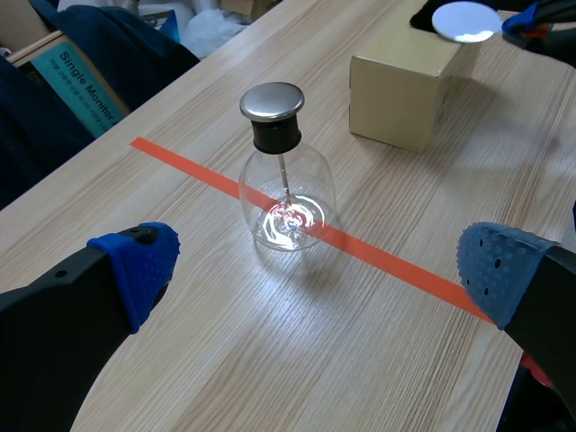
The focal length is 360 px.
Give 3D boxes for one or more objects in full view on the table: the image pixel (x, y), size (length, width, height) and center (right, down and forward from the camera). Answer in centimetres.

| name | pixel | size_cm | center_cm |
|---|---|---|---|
| clear glass bottle | [287, 192] | [8.5, 5.5, 15.5] | [-0.4, -3.0, 31.8] |

